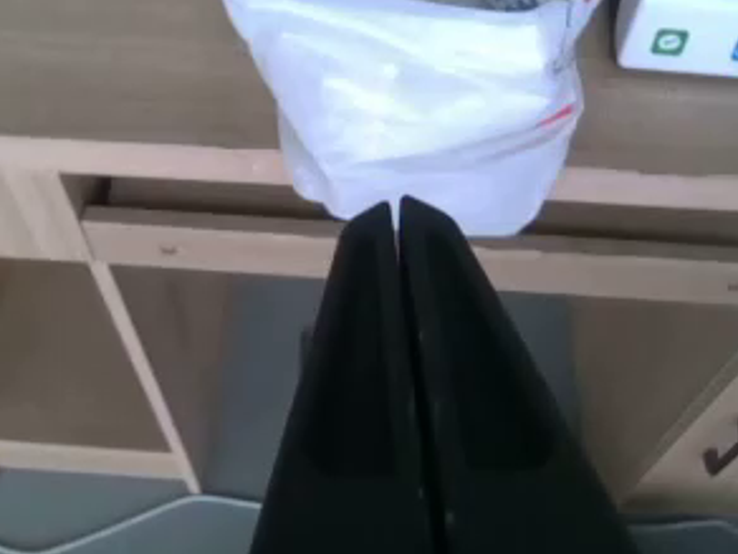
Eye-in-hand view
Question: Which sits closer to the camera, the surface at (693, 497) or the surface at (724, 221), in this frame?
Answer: The nearer one is the surface at (724, 221).

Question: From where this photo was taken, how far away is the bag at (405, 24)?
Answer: 34.7 centimetres or so.

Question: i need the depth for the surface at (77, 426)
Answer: Its depth is about 93.6 centimetres.

